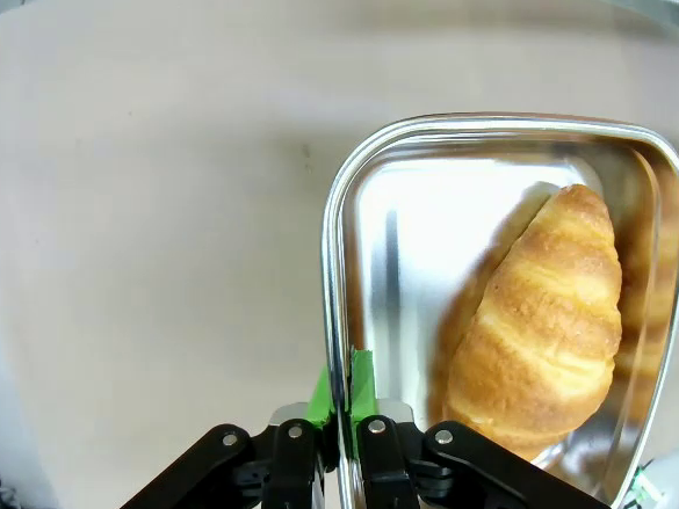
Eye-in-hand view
Between pixel (105, 481) and pixel (105, 165), the one lying at greater depth is pixel (105, 481).
Pixel (482, 87) is at a depth of 32.2 centimeters.
Along the camera's viewing axis, pixel (297, 254) is 33.1 centimeters out.
Pixel (105, 165) lies at a distance from pixel (105, 481) of about 31.8 centimeters.
From where the picture was taken, pixel (295, 38) is about 29.8 centimeters away.
The distance separating pixel (297, 254) and pixel (106, 87) is roughly 21.2 centimeters.
